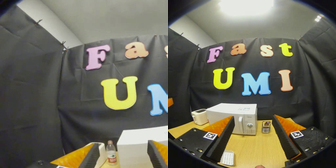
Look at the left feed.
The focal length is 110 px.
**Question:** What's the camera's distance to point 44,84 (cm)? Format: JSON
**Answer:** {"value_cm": 102.8}

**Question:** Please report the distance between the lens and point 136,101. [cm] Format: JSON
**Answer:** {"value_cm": 81.5}

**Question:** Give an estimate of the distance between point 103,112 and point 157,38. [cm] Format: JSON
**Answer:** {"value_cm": 116.1}

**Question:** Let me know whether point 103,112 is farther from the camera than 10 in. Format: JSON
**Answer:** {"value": true}

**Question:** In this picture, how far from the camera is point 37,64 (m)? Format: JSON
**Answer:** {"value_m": 1.010}

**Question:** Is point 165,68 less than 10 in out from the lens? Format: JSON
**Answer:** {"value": false}

